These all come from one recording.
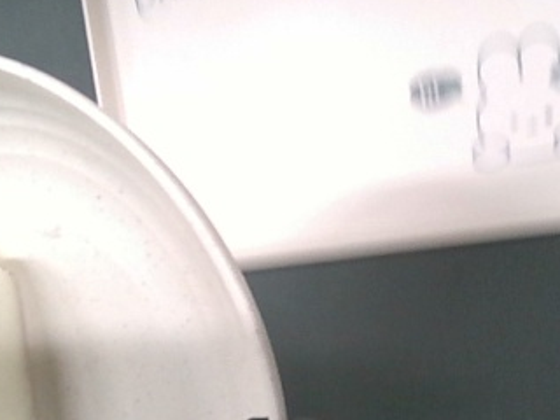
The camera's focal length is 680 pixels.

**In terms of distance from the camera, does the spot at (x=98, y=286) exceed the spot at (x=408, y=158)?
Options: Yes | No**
No

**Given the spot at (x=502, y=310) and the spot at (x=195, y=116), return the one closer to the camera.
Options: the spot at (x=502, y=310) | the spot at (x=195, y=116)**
the spot at (x=502, y=310)

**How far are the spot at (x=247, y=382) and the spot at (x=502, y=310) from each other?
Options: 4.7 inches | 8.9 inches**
8.9 inches

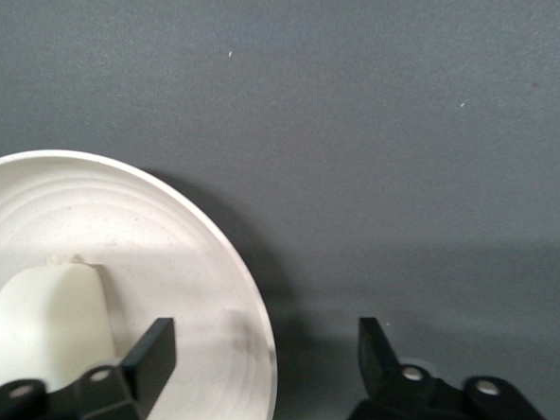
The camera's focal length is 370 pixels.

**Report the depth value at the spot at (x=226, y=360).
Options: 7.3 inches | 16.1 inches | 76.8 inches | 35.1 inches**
7.3 inches

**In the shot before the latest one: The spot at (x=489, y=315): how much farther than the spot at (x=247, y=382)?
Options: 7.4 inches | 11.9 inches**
7.4 inches

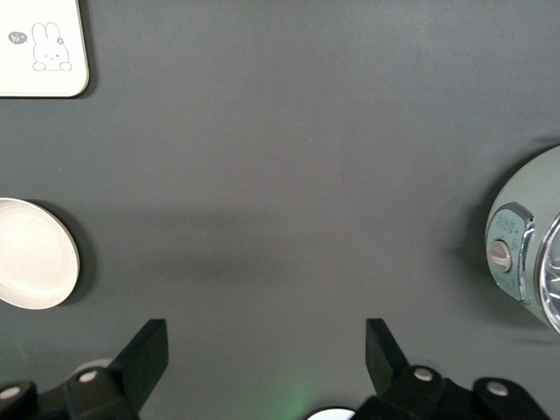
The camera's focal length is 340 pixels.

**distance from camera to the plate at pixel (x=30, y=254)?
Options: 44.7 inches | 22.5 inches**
22.5 inches

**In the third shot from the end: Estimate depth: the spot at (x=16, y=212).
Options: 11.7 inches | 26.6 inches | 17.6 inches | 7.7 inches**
7.7 inches

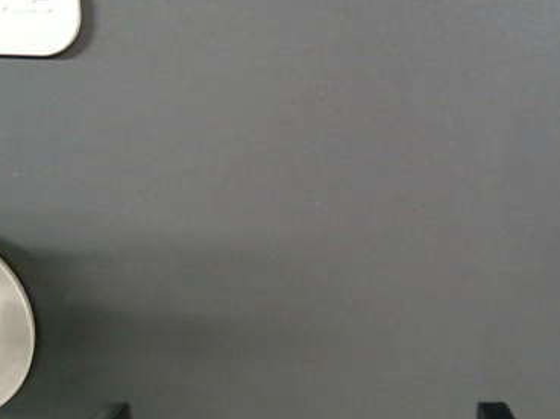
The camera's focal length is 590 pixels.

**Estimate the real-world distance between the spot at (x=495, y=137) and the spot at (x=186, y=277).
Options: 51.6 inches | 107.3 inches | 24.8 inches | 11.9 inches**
11.9 inches

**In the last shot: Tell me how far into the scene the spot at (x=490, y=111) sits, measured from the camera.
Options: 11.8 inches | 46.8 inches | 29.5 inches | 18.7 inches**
18.7 inches

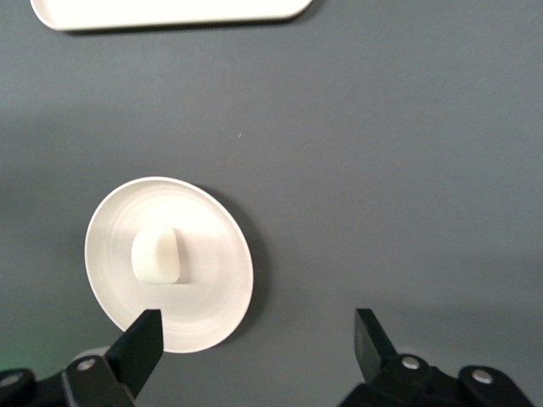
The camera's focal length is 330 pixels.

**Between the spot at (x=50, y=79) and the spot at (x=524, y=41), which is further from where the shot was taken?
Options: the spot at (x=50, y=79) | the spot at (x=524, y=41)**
the spot at (x=50, y=79)

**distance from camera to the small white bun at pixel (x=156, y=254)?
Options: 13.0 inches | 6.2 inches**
13.0 inches

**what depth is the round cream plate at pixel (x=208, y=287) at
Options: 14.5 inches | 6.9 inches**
14.5 inches

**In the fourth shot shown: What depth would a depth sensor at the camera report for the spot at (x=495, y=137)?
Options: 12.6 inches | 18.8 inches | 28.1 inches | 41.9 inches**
18.8 inches

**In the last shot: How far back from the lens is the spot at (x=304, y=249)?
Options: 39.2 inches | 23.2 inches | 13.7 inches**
13.7 inches

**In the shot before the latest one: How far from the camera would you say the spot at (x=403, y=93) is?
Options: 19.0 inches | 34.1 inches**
19.0 inches

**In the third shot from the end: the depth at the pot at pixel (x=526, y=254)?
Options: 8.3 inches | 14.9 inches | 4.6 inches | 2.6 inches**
14.9 inches

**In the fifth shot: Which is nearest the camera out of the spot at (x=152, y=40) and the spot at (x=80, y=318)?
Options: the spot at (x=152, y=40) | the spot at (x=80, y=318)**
the spot at (x=152, y=40)

